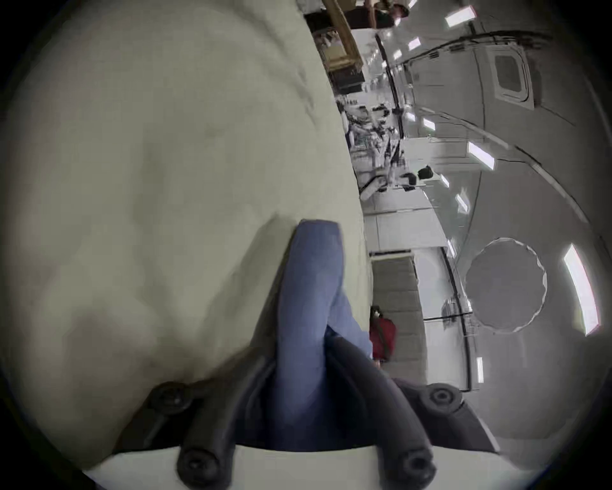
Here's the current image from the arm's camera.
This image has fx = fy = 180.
When the spot at <411, 150> and the spot at <389, 174> are compared by camera distance, the farther is the spot at <411, 150>.
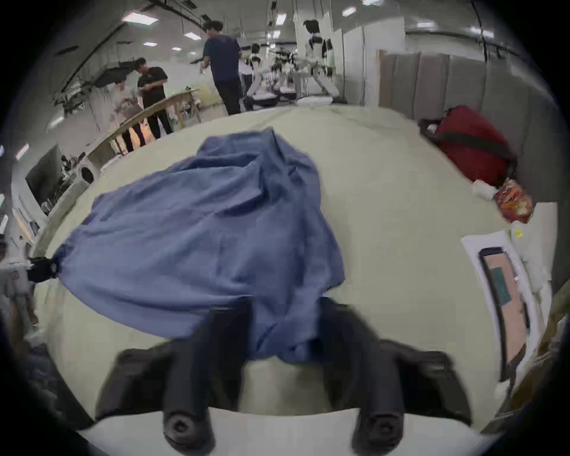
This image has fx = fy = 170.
When the spot at <346, 85> and the spot at <205, 99> are compared by camera distance, the farther is the spot at <205, 99>.
